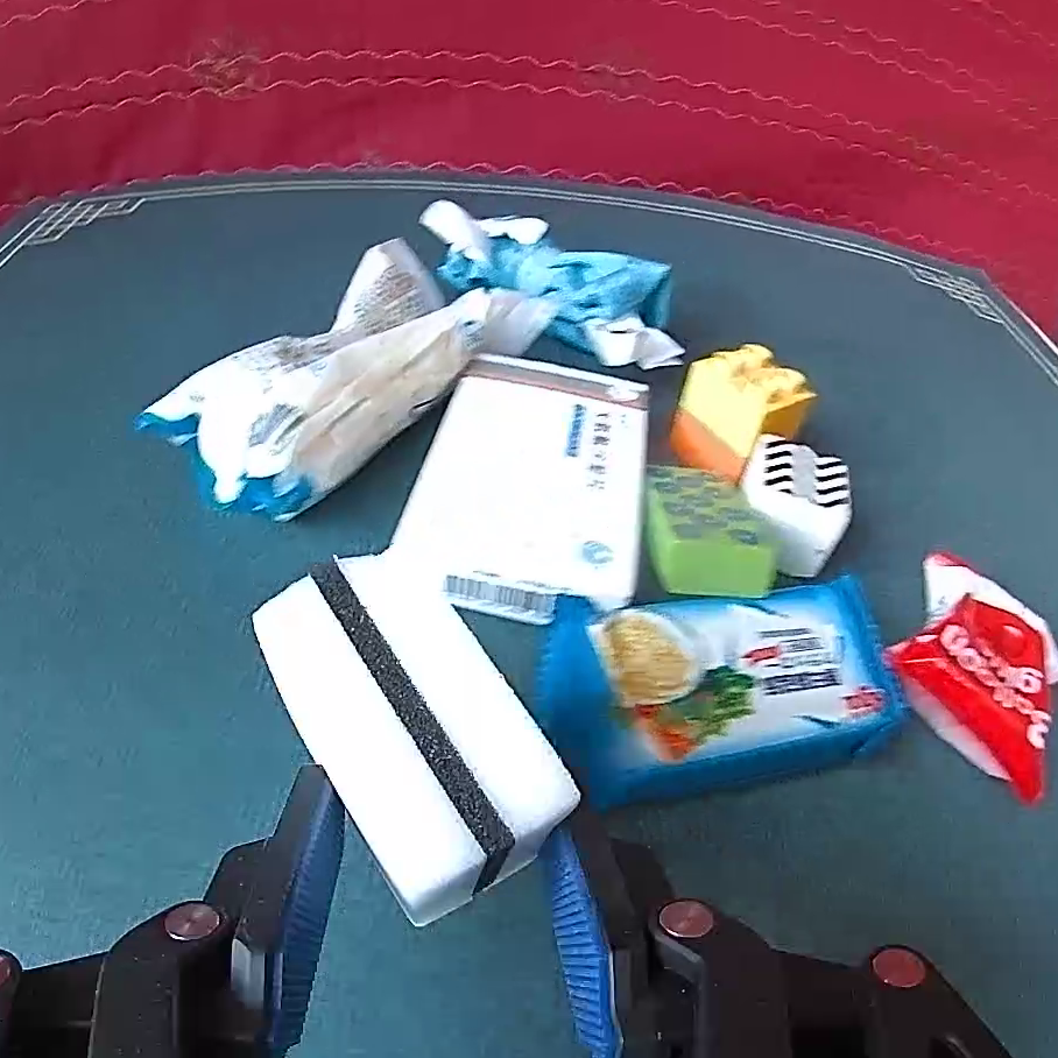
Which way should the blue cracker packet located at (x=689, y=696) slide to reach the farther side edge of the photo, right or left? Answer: left
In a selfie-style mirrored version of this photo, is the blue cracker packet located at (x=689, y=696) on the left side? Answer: yes
